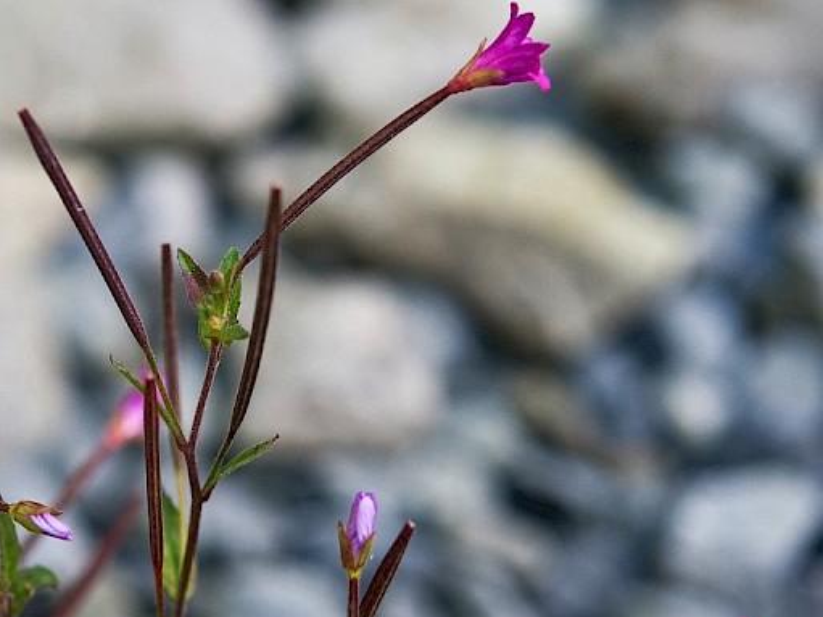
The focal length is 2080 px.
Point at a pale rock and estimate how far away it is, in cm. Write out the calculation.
Location: (506, 229)
Edges: (258, 174), (686, 271)
Apparent size = √((686 - 258)² + (271 - 174)²) = 439 px
Actual size ≈ 8.7 cm
Distance = focal length × actual size / apparent size = 2080 × 8.7 / 439 = 41.2 cm
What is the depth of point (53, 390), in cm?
37.3
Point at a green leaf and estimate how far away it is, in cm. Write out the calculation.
Location: (174, 550)
Edges: (168, 493), (177, 600)
Apparent size = √((177 - 168)² + (600 - 493)²) = 107 px
Actual size ≈ 1.1 cm
Distance = focal length × actual size / apparent size = 2080 × 1.1 / 107 = 21.4 cm
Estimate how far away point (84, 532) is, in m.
0.344
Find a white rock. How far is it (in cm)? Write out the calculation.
Location: (340, 369)
Edges: (244, 305), (429, 426)
Apparent size = √((429 - 244)² + (426 - 305)²) = 221 px
Actual size ≈ 4.0 cm
Distance = focal length × actual size / apparent size = 2080 × 4.0 / 221 = 37.6 cm
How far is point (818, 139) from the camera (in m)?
0.433
